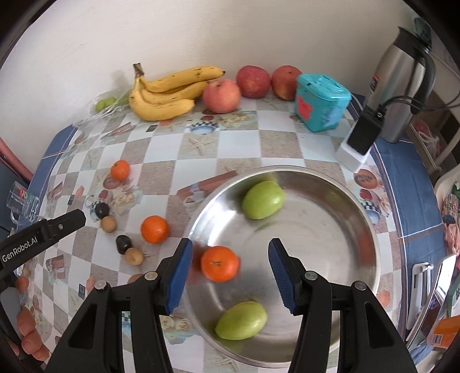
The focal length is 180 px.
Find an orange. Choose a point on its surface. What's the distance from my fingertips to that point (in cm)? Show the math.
Where the fingertips would meet: pixel (230, 245), depth ≈ 12.9 cm
Orange: pixel (220, 263), depth ≈ 16.5 cm
Forward = object depth - fingertip depth = 16.5 - 12.9 = 3.6 cm
Right of the fingertips ≈ -1.0 cm
Down from the fingertips ≈ 2.9 cm
Total distance = √(forward² + right² + down²) = √(3.6² + (-1.0)² + 2.9²) = 4.7 cm
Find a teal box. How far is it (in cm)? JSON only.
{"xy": [322, 102], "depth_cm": 20.9}
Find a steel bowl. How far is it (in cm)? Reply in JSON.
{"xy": [371, 229], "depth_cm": 15.7}
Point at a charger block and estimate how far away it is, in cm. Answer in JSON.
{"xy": [362, 135], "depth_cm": 18.3}
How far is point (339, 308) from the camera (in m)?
0.060
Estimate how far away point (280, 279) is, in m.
0.086
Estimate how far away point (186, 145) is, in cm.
27.7
